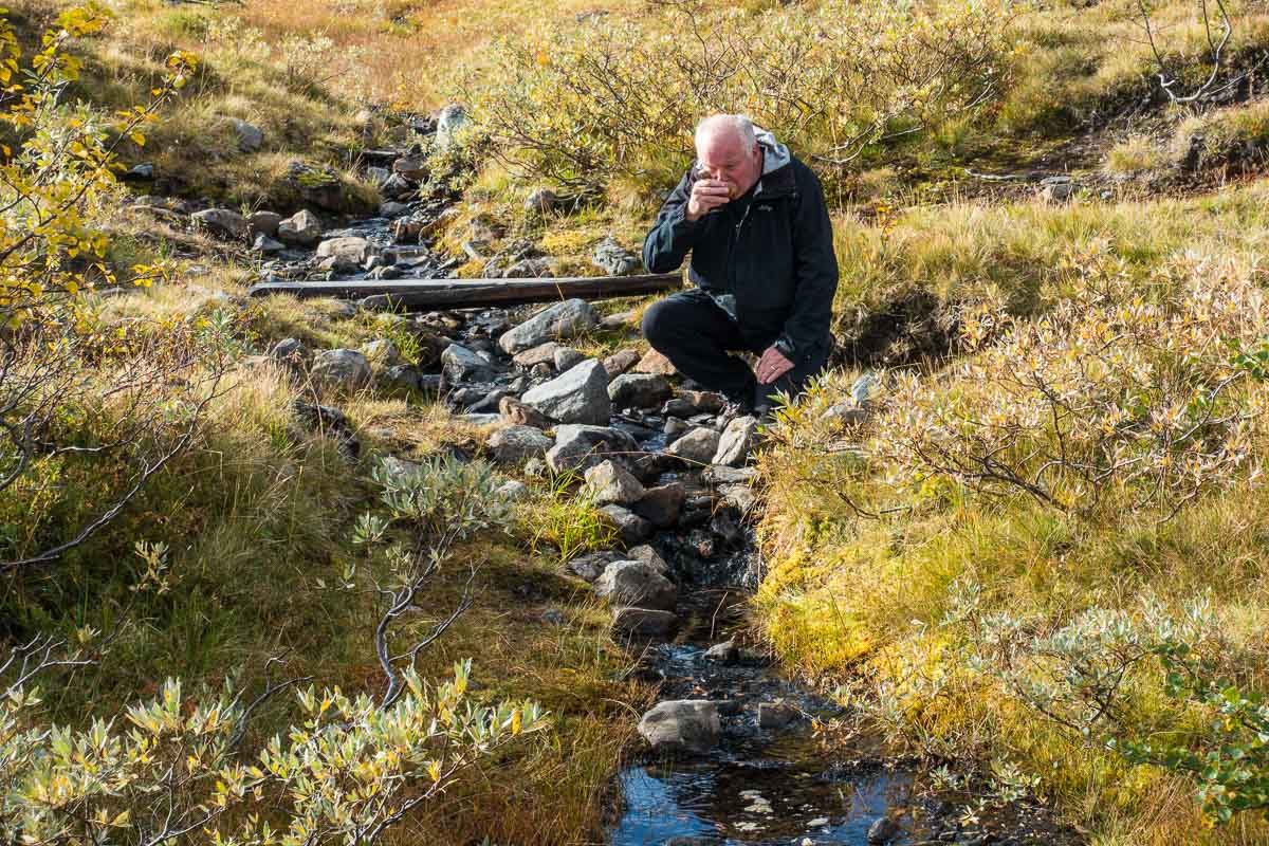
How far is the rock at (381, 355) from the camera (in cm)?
757.4
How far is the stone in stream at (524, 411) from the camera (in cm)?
703.9
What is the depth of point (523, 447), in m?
6.562
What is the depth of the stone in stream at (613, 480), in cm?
616.0
